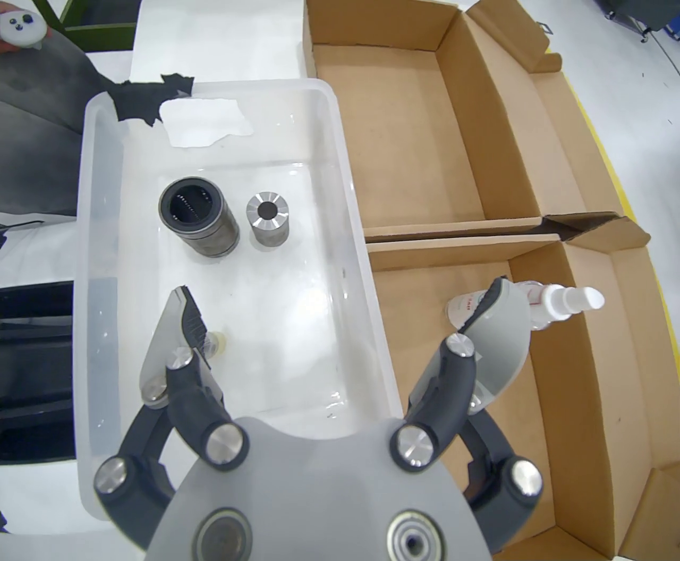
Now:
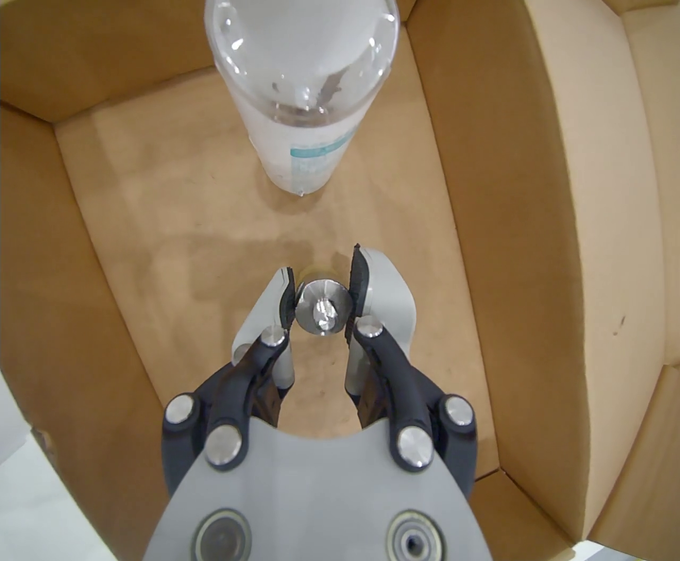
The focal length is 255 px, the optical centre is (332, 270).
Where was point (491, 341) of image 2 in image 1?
[551, 428]
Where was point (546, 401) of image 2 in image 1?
[586, 460]
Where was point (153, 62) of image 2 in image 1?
[414, 264]
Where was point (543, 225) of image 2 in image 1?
[580, 365]
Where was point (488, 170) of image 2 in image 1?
[552, 335]
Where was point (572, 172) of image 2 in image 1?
[591, 345]
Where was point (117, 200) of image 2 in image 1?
hidden
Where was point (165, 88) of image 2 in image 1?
[406, 270]
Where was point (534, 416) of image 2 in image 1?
[579, 473]
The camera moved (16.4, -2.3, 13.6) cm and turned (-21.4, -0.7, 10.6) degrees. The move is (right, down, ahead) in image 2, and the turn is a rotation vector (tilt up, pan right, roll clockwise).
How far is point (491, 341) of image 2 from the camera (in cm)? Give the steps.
Match in image 1: (551, 428)
Lens distortion: too large to triangulate
Depth by eye ≈ 15.6 cm
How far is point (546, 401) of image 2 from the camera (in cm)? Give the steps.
Match in image 1: (586, 460)
Lens distortion: too large to triangulate
Depth by eye ≈ 12.8 cm
